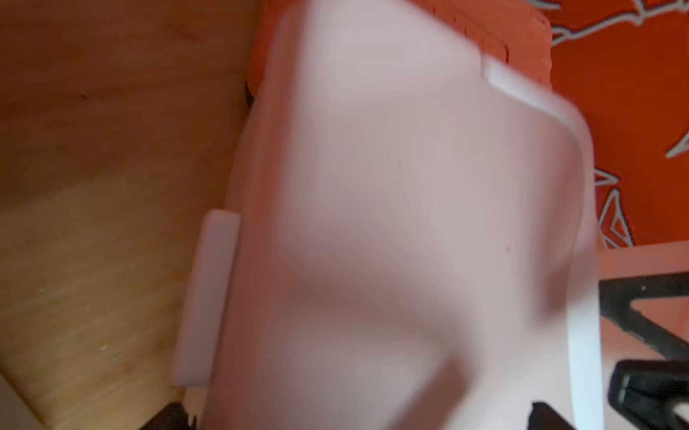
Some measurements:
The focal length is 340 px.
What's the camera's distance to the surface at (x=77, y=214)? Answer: About 19.5cm.
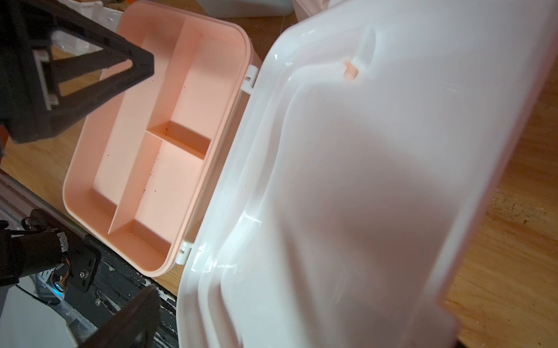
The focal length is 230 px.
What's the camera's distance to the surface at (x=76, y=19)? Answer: About 14.3cm.
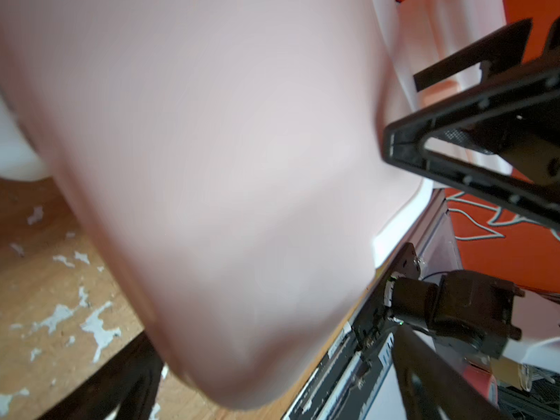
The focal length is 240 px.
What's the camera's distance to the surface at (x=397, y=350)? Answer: About 8.9cm.
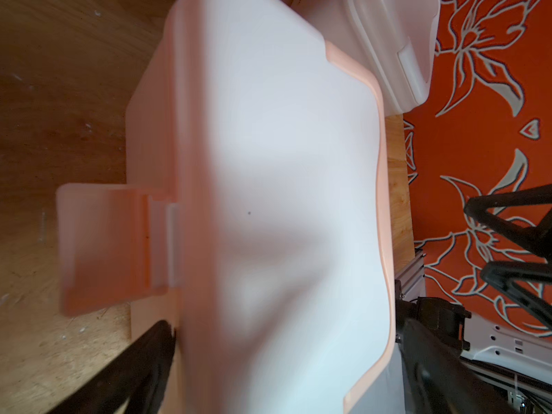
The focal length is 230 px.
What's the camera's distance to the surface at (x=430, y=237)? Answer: About 68.8cm.
